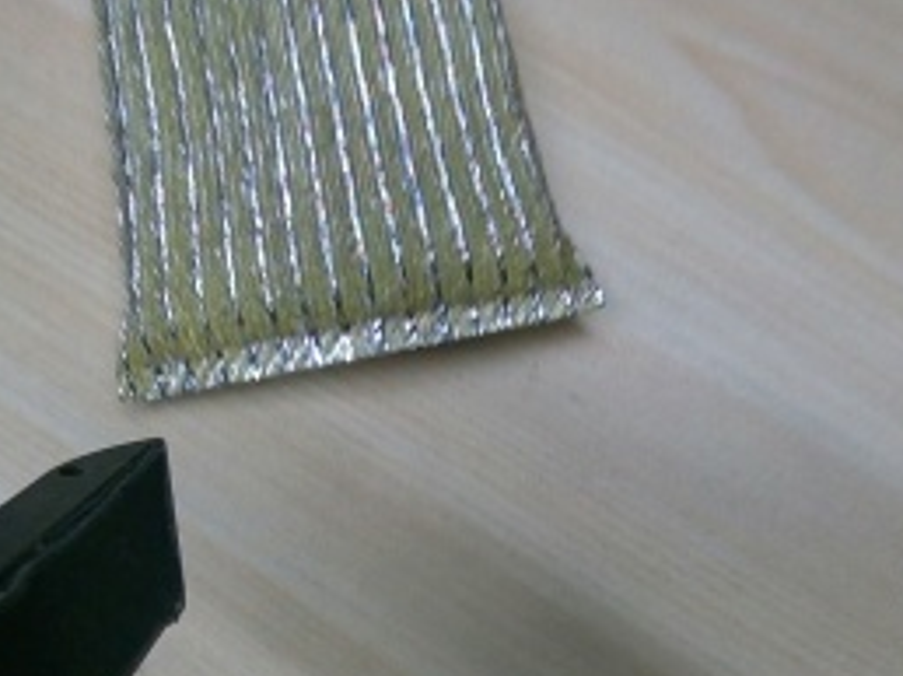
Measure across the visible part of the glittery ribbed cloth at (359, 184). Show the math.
Physical span ≈ 9.3 cm
Edges: (124, 198), (540, 174)
Span in the image = √((540 − 124)² + (198 − 174)²) = 417 px
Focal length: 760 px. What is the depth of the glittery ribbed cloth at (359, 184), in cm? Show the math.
Distance from the camera = focal length × physical span / span in the image = 760 × 9.3 / 417 = 16.9 cm
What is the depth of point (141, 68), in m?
0.179
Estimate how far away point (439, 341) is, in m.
0.160
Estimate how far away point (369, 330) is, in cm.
16.0
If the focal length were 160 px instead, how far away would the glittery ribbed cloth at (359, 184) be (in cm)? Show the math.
Distance from the camera = focal length × physical span / span in the image = 160 × 9.3 / 417 = 3.6 cm
